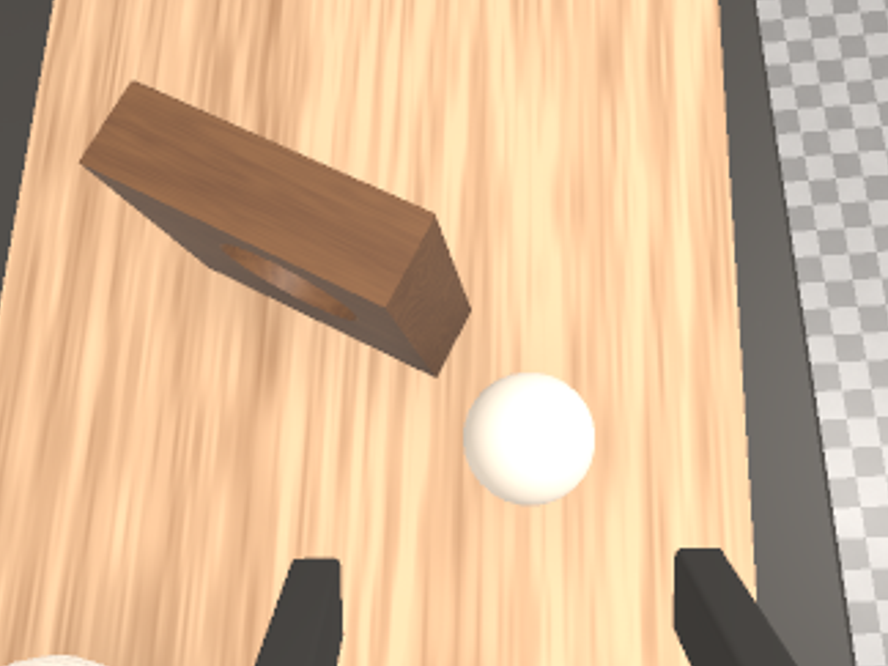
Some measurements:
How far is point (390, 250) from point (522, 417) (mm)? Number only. 72
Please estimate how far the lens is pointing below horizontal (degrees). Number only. 74
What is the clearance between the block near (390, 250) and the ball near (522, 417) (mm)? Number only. 20
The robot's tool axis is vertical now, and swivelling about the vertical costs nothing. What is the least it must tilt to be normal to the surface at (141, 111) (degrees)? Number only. 0
